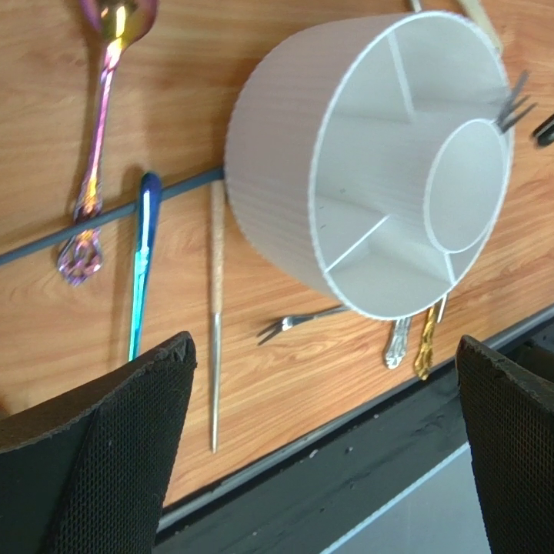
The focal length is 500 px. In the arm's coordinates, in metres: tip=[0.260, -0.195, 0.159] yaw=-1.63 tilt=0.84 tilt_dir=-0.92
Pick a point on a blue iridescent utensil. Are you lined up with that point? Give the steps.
Blue iridescent utensil: at (150, 191)
Spot straight below the gripper: (146, 241)
Gap right in the image ≈ 0.006 m
Gap up in the image ≈ 0.024 m
Image right, in the arm's axes = (cos(yaw), sin(yaw)) = (cos(-1.63), sin(-1.63)) = (-0.059, -0.998)
Image up, in the arm's axes = (-sin(yaw), cos(yaw)) = (0.998, -0.059)
Move = gap right × image right + gap up × image up = 0.006 × (-0.059, -0.998) + 0.024 × (0.998, -0.059) = (0.024, -0.007) m
Goal = tip + move = (0.260, -0.195) + (0.024, -0.007) = (0.284, -0.202) m
Length of the move = √(0.024² + (-0.007)²) = 0.025 m
Lined up (within 0.02 m)? 0.025 ≥ 0.02, so no
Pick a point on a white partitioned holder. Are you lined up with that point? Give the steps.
White partitioned holder: at (368, 155)
Spot straight below the gripper: (146, 241)
Gap right in the image ≈ 0.086 m
Gap up in the image ≈ 0.042 m
Image right, in the arm's axes = (cos(yaw), sin(yaw)) = (cos(-1.63), sin(-1.63)) = (-0.059, -0.998)
Image up, in the arm's axes = (-sin(yaw), cos(yaw)) = (0.998, -0.059)
Move = gap right × image right + gap up × image up = 0.086 × (-0.059, -0.998) + 0.042 × (0.998, -0.059) = (0.037, -0.088) m
Goal = tip + move = (0.260, -0.195) + (0.037, -0.088) = (0.297, -0.283) m
Length of the move = √(0.037² + (-0.088)²) = 0.095 m
Lined up (within 0.02 m)? 0.095 ≥ 0.02, so no
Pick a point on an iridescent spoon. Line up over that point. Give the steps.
Iridescent spoon: at (125, 28)
Spot straight below the gripper: (146, 241)
Gap right in the image ≈ 0.000 m
Gap up in the image ≈ 0.096 m
Image right, in the arm's axes = (cos(yaw), sin(yaw)) = (cos(-1.63), sin(-1.63)) = (-0.059, -0.998)
Image up, in the arm's axes = (-sin(yaw), cos(yaw)) = (0.998, -0.059)
Move = gap right × image right + gap up × image up = 0.000 × (-0.059, -0.998) + 0.096 × (0.998, -0.059) = (0.096, -0.006) m
Goal = tip + move = (0.260, -0.195) + (0.096, -0.006) = (0.356, -0.201) m
Length of the move = √(0.096² + (-0.006)²) = 0.096 m
Lined up before moving (within 0.02 m)? 0.096 ≥ 0.02, so no
